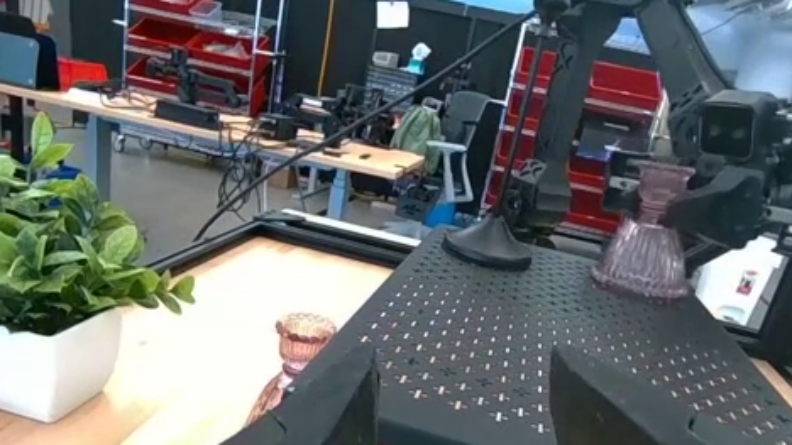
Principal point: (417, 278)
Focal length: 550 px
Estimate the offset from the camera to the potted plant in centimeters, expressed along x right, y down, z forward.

(-21.3, -1.4, 29.4)

